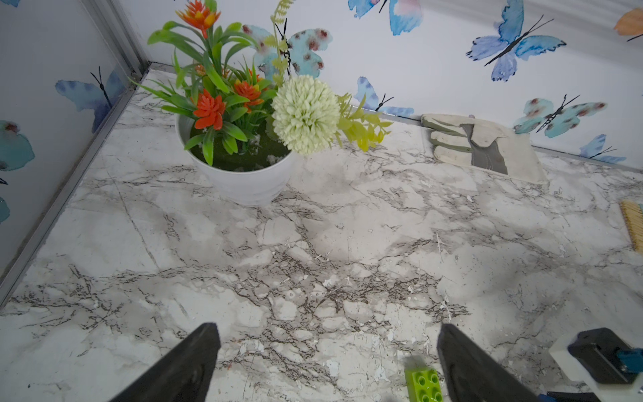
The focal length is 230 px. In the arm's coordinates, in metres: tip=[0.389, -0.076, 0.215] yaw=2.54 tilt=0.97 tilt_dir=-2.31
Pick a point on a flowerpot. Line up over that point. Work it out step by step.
Flowerpot: pixel (243, 184)
Spot straight below the gripper: (291, 333)
Error right in the image: about -0.064 m
Error up in the image: about 0.128 m
Image right, in the arm's axes = (cos(yaw), sin(yaw)) = (cos(2.54), sin(2.54)) = (-0.824, 0.566)
Image up, in the arm's axes = (-sin(yaw), cos(yaw)) = (-0.566, -0.824)
Move = error right * image right + error up * image up = -0.064 * (-0.824, 0.566) + 0.128 * (-0.566, -0.824) = (-0.020, -0.142) m
Goal = tip + move = (0.389, -0.076) + (-0.020, -0.142) = (0.369, -0.218) m
Distance to move = sqrt((-0.020)^2 + (-0.142)^2) = 0.143 m
Lined up before the move (within 0.02 m)? 0.143 >= 0.02, so no
